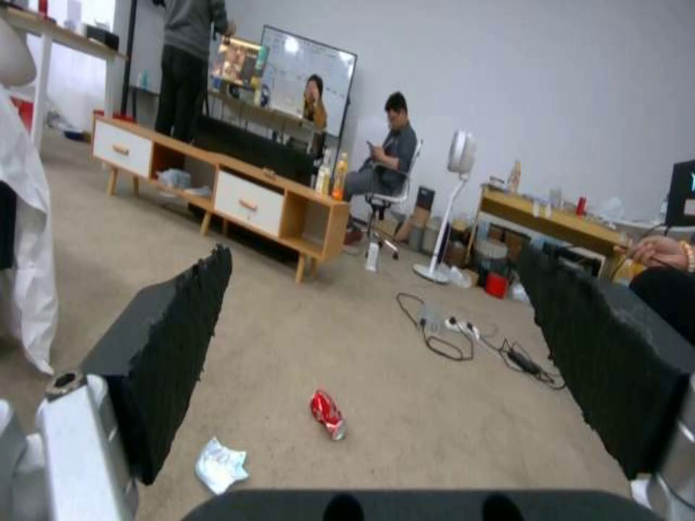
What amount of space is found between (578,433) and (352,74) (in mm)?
4187

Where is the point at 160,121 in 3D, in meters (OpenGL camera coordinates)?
(-1.522, 0.825, -2.815)

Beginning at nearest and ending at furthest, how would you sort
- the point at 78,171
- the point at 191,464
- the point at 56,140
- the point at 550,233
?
the point at 191,464
the point at 78,171
the point at 56,140
the point at 550,233

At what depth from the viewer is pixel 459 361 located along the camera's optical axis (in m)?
1.751

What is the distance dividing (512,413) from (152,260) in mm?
1694

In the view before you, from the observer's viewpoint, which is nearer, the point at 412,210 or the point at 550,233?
the point at 550,233

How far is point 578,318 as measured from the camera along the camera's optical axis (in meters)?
0.089

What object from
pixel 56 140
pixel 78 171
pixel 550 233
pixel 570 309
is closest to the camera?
pixel 570 309

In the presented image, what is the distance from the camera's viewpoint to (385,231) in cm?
408.9

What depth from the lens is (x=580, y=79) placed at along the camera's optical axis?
13.204ft

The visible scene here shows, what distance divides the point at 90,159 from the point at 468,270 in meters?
3.546

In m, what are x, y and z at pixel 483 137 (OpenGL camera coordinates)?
(1.672, 1.116, -4.353)

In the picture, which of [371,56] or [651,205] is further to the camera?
[371,56]

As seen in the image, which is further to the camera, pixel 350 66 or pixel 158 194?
pixel 350 66

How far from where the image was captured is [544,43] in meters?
4.102

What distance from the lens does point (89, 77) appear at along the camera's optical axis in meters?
3.519

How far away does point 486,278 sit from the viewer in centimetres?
346.8

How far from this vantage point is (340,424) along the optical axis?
3.184ft

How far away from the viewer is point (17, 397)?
0.781m

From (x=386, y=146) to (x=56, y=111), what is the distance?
3.433 metres

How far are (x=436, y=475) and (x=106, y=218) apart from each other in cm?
195.3

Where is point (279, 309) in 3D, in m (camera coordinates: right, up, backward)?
(-0.321, -0.179, -1.625)

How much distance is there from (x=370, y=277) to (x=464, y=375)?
1.094m
